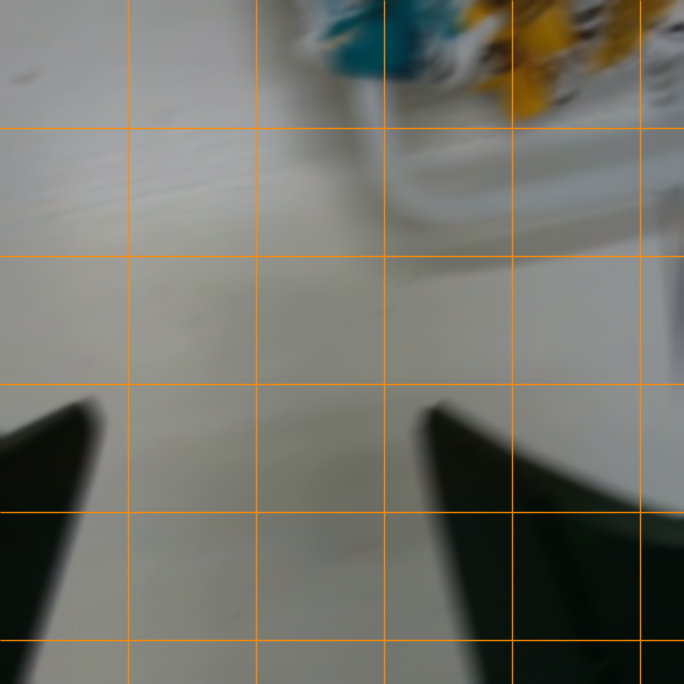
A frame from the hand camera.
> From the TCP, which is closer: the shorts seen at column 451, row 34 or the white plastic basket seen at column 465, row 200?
The white plastic basket.
